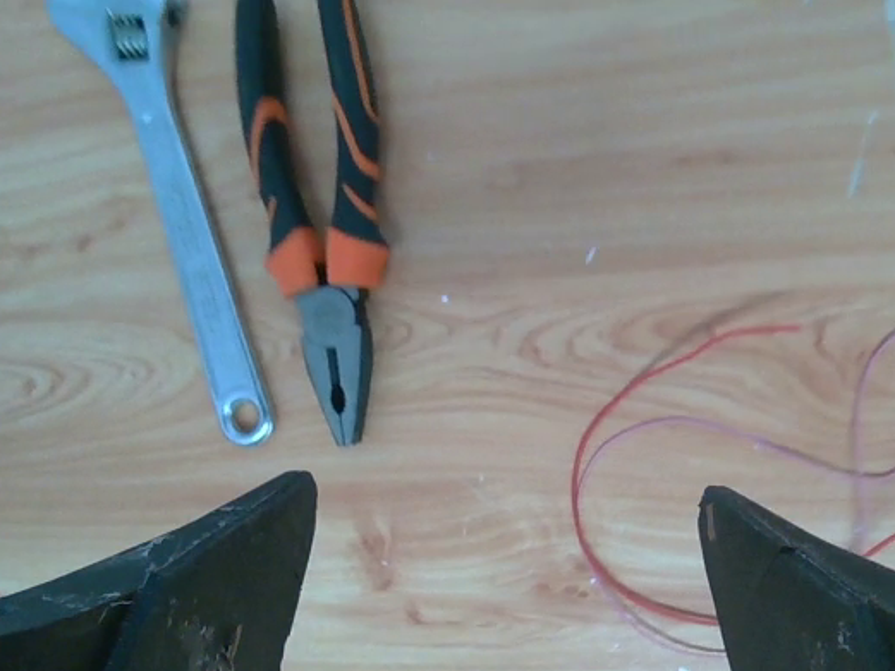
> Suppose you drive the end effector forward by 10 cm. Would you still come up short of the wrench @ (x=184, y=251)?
Yes
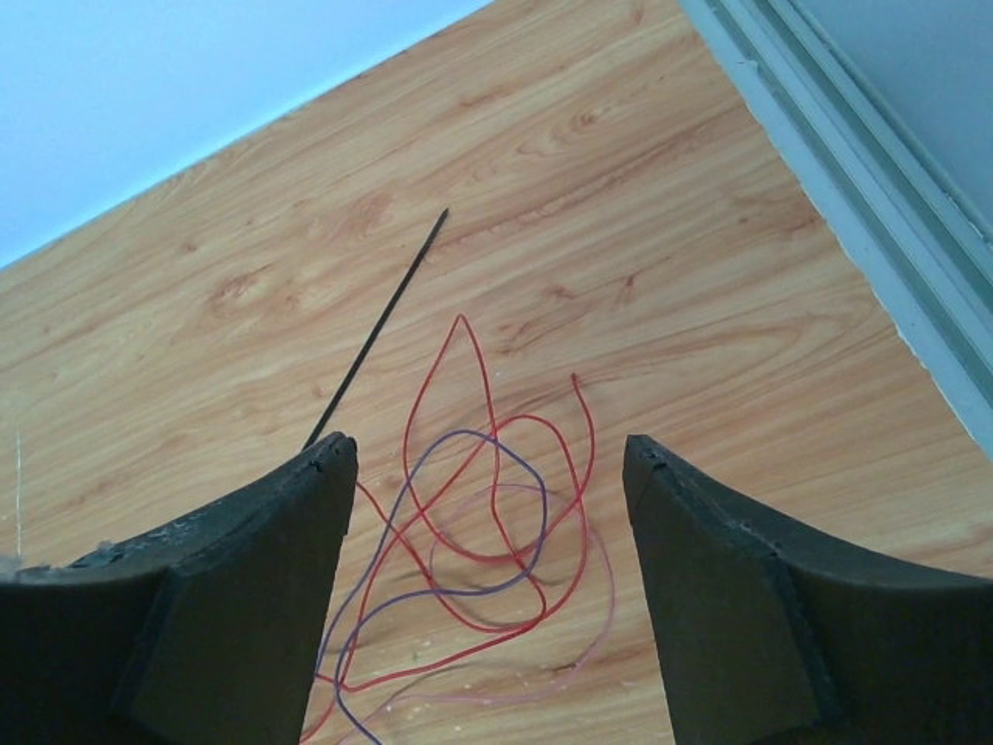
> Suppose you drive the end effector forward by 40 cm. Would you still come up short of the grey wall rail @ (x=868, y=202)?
No
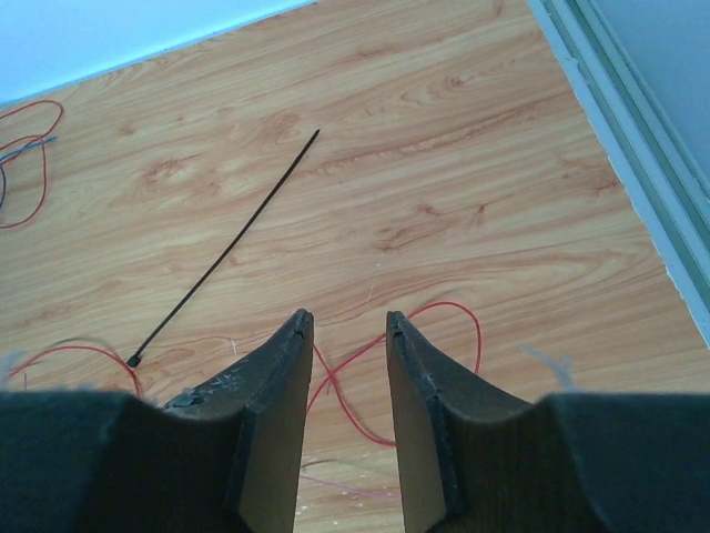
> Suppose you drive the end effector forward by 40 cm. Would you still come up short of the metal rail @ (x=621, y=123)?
No
